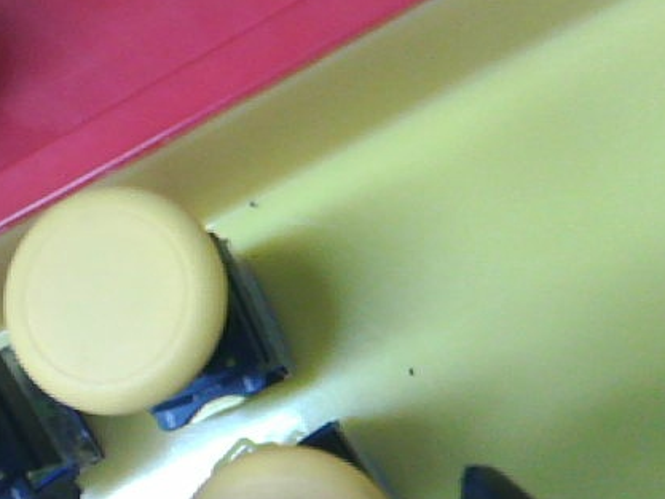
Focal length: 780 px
(1) Is the gripper opening of 50 mm too narrow to fit around the yellow button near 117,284? (Y/N)
Solution: N
(2) Imagine someone sliding the yellow tray near 503,219 over to the red tray near 88,59. Right or left, in the image?
Solution: left
(3) Which way must the yellow button move to be centred horizontally in the photo, right or left?
Solution: right
(4) If the robot picked up the yellow button and carried it to the yellow tray near 503,219, would that object end up farther from the camera or closer to it than where it started?
Solution: farther
(5) With the red tray near 88,59 as the destination, does the yellow button travel closer to the camera or farther from the camera?
Solution: farther
(6) On the screen, to get to the yellow button, which vertical direction does the red tray near 88,59 need to take?
Solution: down
(7) Vertically in the image, from the red tray near 88,59 to the yellow tray near 503,219: up or down?
Solution: down
